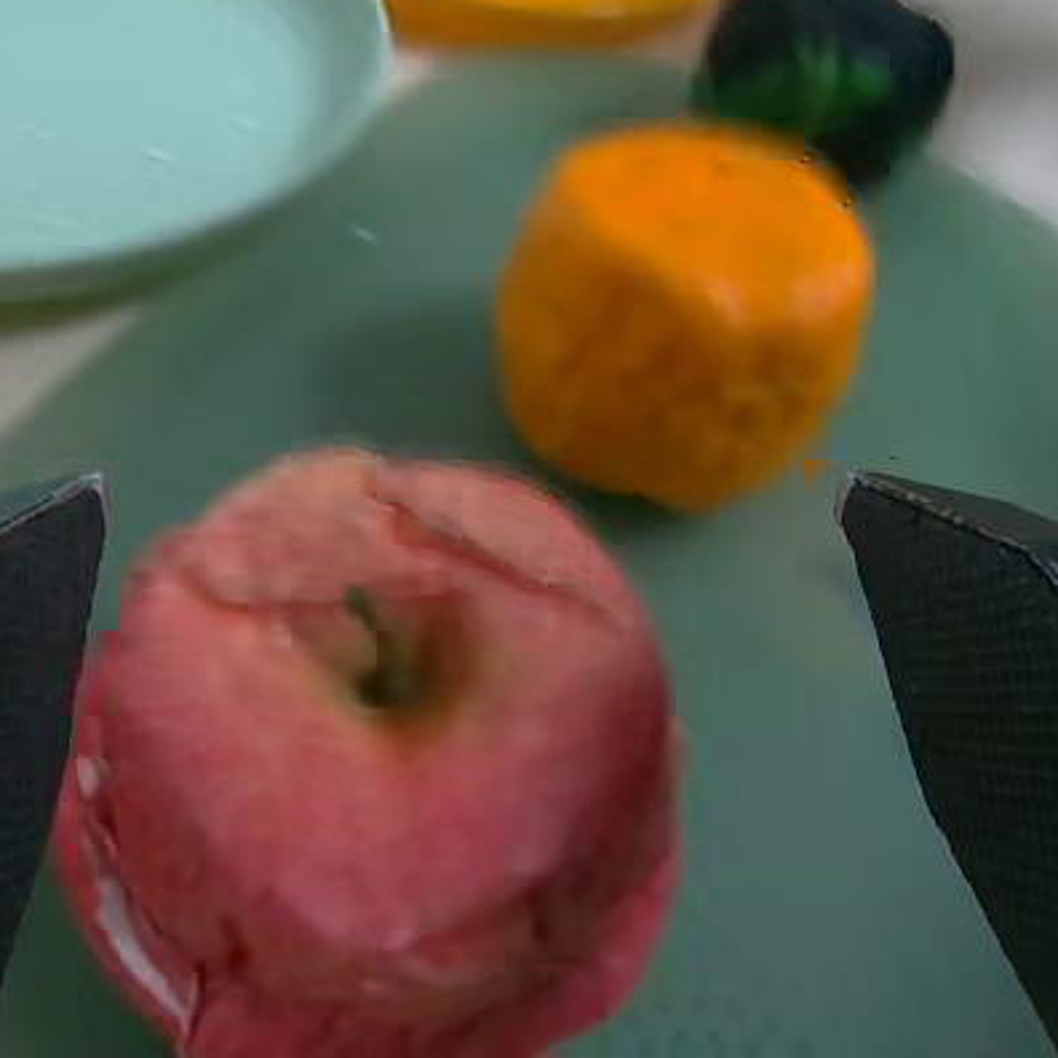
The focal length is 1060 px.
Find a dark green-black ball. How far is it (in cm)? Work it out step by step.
Location: (824, 62)
Opposite edges: (719, 14), (940, 117)
Span in the image = sqrt((940 - 719)^2 + (117 - 14)^2) = 244 px
True span ≈ 5.9 cm
Depth = focal length * true span / span in the image = 1060 * 5.9 / 244 = 25.6 cm
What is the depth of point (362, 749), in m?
0.11
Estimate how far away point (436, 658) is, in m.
0.12
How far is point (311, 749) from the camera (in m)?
0.11
